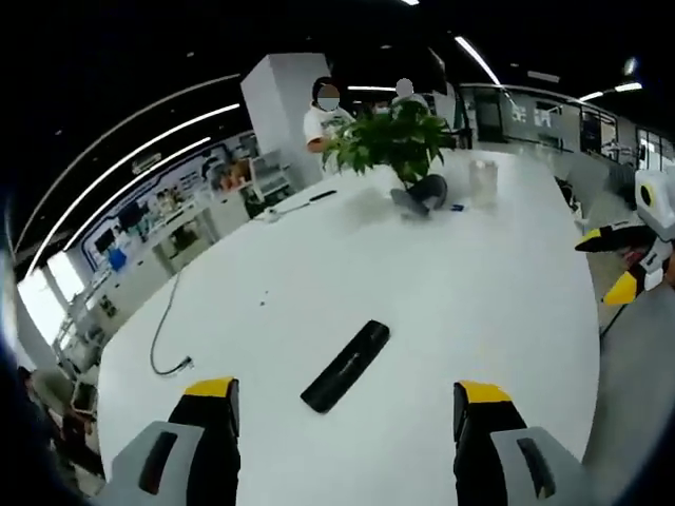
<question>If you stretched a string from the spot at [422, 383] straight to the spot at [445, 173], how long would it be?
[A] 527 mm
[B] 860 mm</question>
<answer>[B] 860 mm</answer>
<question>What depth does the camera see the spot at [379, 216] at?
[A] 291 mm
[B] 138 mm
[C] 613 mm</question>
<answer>[C] 613 mm</answer>
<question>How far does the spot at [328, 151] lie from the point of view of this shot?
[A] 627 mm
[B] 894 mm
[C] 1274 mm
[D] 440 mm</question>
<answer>[A] 627 mm</answer>
